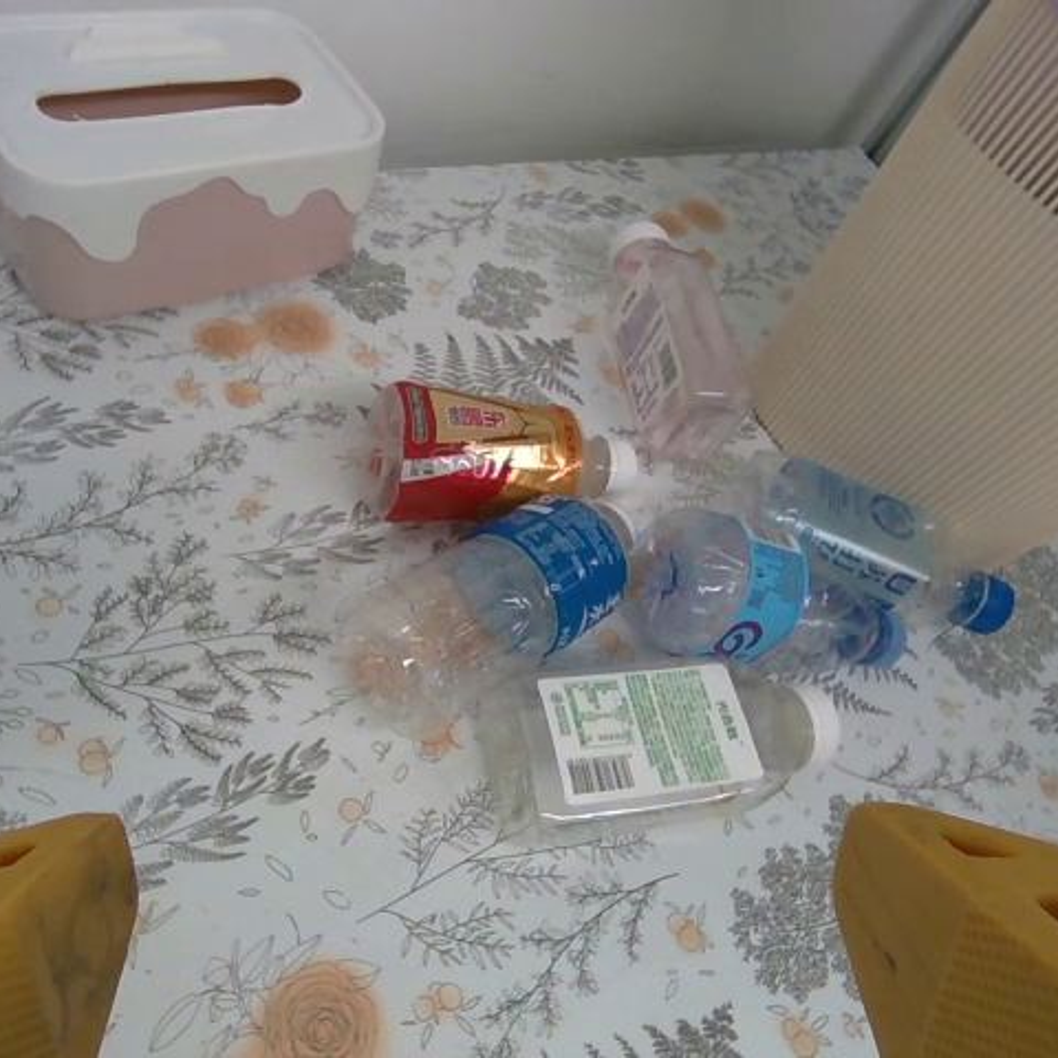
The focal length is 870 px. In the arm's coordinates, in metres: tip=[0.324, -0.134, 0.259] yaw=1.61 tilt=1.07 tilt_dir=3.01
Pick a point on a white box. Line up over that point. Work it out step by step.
White box: at (155, 135)
Spot straight below the gripper: (271, 1038)
Offset right in the picture: about -0.104 m
Offset up in the picture: about 0.352 m
Picture right, in the arm's axes = (cos(yaw), sin(yaw)) = (cos(1.61), sin(1.61)) = (-0.039, 0.999)
Picture up, in the arm's axes = (-sin(yaw), cos(yaw)) = (-0.999, -0.039)
Move = offset right * picture right + offset up * picture up = -0.104 * (-0.039, 0.999) + 0.352 * (-0.999, -0.039) = (-0.348, -0.118) m
Target = tip + move = (0.324, -0.134) + (-0.348, -0.118) = (-0.024, -0.252) m
Length of the move = sqrt((-0.348)^2 + (-0.118)^2) = 0.367 m
Lined up before the move (within 0.02 m)? 0.367 >= 0.02, so no
